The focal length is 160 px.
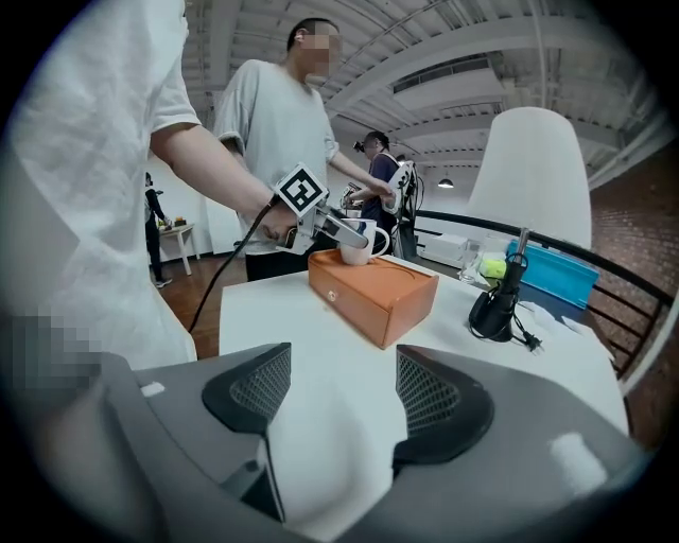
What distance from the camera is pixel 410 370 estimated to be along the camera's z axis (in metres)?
0.075

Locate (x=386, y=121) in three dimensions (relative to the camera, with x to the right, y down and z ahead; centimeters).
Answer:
(106.3, -344.5, 289.5)

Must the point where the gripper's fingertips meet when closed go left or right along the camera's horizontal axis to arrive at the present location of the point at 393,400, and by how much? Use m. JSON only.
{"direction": "right", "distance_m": 0.064}

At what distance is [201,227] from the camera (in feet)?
8.727

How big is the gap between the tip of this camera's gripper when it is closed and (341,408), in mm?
100

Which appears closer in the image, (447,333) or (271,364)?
(271,364)

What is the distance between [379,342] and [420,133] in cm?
459.4

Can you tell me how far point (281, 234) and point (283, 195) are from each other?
9.2 centimetres

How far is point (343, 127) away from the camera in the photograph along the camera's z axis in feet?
10.744

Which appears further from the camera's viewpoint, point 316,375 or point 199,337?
point 199,337

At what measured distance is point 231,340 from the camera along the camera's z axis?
0.208 m

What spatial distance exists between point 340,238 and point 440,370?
26.7 centimetres

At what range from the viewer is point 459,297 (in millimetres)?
349

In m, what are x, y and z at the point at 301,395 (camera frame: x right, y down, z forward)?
(-0.044, 0.142, 0.148)

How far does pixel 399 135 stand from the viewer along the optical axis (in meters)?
3.280

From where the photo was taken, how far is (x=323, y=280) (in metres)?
0.323

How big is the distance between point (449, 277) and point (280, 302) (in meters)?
0.507

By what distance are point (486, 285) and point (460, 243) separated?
9.20 inches

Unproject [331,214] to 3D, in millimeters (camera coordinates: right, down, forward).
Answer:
(-18, -98, 285)

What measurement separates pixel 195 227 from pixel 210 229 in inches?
13.87

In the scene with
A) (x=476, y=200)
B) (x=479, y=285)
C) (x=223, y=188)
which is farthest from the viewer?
(x=479, y=285)

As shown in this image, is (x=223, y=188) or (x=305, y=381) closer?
(x=305, y=381)

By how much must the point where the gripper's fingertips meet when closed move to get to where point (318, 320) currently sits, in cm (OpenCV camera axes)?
(-3.3, 4.0, 16.6)

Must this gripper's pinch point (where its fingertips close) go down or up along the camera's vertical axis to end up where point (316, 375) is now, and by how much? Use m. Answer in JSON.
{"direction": "down", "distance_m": 0.080}

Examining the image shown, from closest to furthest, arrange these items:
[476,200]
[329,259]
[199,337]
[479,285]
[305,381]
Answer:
[305,381], [476,200], [329,259], [479,285], [199,337]

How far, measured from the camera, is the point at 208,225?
269.4cm

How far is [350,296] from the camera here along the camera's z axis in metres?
0.253
